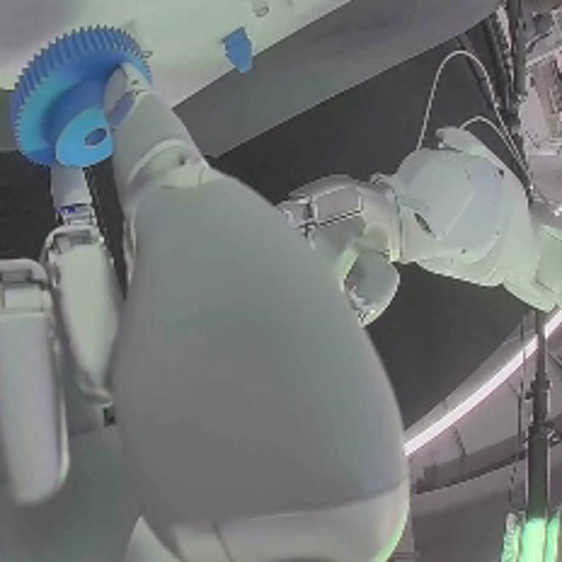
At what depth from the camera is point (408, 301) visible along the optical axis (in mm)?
1193

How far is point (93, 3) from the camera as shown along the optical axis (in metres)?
0.114

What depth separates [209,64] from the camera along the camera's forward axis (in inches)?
9.84

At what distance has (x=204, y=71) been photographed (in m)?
0.259

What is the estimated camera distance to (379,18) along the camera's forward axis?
31.6 cm

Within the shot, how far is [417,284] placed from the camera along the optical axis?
118.8 centimetres

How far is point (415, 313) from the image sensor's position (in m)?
1.215

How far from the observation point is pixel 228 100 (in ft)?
1.221

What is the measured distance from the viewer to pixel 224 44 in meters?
0.229
